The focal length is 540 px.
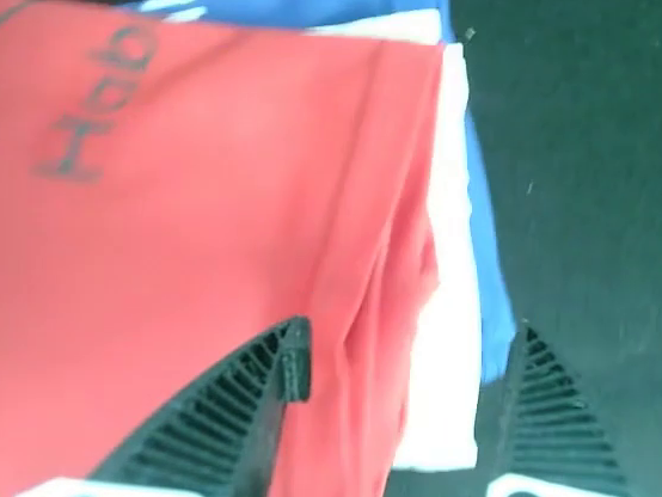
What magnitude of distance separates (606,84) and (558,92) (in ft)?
0.078

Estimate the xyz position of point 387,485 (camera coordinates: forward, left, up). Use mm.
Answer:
(216, -23, -96)

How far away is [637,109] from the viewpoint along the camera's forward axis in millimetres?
240

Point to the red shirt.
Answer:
(189, 268)

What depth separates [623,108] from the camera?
0.239m

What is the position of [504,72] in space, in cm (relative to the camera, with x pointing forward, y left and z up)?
(23.2, -7.5, 7.6)

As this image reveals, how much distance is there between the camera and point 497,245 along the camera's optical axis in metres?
0.227

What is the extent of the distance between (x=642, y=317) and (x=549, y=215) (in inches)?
2.44

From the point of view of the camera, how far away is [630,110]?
0.239 m

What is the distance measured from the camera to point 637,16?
0.799ft

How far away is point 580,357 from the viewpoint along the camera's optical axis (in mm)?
229

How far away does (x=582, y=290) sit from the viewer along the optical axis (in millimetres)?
231

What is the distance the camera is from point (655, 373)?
0.234 metres

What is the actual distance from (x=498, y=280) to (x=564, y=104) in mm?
84

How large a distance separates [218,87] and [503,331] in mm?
146
